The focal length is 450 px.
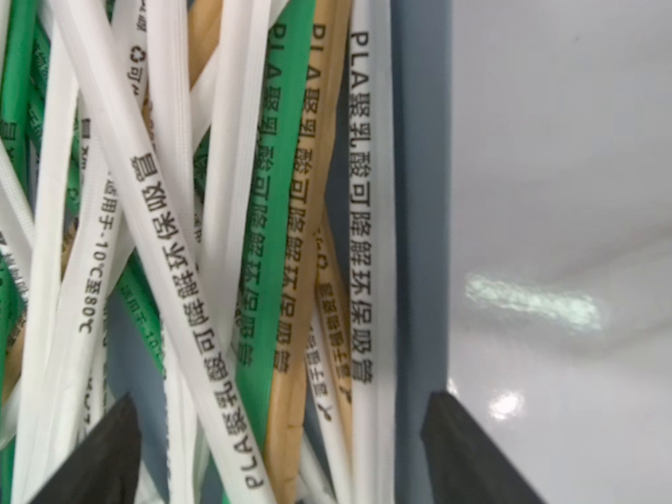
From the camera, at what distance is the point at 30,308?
0.124 meters

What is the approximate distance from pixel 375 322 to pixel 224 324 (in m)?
0.041

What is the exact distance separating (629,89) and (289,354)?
0.113 meters

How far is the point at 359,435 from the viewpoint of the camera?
0.130 meters

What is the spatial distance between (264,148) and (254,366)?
0.184ft

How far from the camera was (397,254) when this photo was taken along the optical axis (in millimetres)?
133

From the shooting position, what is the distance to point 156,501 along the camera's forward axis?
0.488 ft

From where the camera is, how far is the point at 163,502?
0.152 meters

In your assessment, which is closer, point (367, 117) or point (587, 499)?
point (367, 117)

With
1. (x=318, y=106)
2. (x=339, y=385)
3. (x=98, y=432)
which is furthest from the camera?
(x=339, y=385)

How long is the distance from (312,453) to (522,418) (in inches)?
2.53

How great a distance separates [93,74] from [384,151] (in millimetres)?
77

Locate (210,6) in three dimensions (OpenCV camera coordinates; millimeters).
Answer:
(-32, -58, 104)

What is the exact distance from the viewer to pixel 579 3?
0.121 metres

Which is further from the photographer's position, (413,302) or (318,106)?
(413,302)

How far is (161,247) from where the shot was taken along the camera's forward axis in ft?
0.363

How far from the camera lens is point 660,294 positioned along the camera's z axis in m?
0.137

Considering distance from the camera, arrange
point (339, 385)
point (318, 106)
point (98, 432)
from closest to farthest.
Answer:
point (98, 432), point (318, 106), point (339, 385)

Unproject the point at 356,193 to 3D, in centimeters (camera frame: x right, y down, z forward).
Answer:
(0.5, -1.5, 12.1)

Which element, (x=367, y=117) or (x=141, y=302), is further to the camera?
(x=141, y=302)

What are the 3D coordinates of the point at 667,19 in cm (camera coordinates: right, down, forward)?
(8.5, -5.7, 12.0)

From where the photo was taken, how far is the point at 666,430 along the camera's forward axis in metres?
0.146

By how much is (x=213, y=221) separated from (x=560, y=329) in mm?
104
